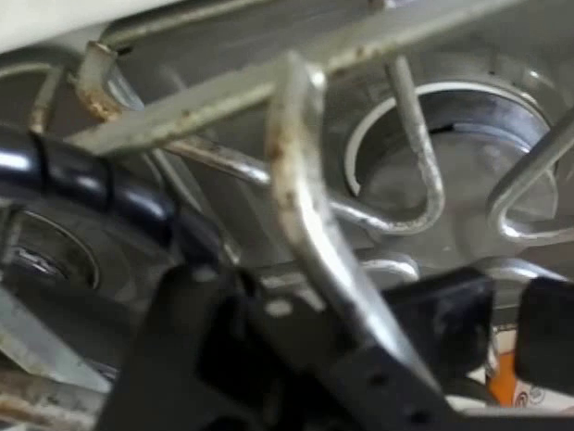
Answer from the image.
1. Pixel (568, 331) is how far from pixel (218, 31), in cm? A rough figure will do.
17 centimeters
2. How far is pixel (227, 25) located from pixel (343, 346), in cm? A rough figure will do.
17 centimeters
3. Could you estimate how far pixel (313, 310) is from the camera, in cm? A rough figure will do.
12 centimeters
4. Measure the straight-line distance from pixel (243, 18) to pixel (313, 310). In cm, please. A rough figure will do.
16 centimeters
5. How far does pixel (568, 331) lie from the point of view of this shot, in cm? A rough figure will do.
14 centimeters
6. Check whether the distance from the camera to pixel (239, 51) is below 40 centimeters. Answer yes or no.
yes
